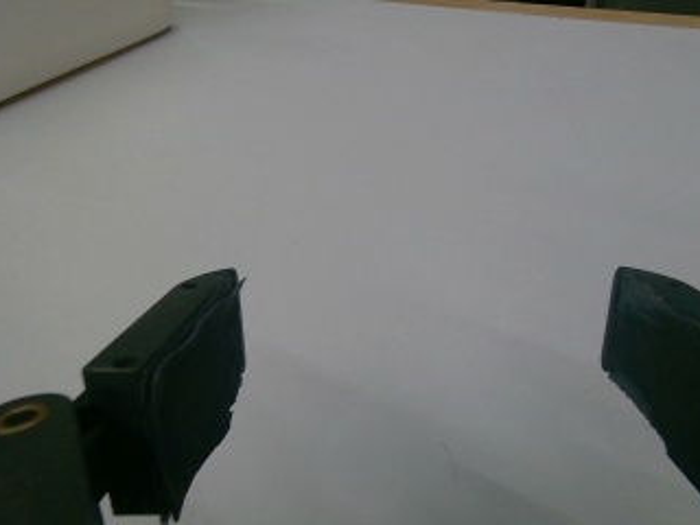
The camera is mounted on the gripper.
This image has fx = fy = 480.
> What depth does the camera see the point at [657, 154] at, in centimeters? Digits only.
22.3
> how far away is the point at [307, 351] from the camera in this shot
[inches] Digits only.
6.3
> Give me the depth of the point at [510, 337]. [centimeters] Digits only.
15.5
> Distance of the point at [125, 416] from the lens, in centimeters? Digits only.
6.6
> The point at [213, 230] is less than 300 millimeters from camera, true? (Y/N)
Y
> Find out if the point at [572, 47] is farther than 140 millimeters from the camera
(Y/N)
Y
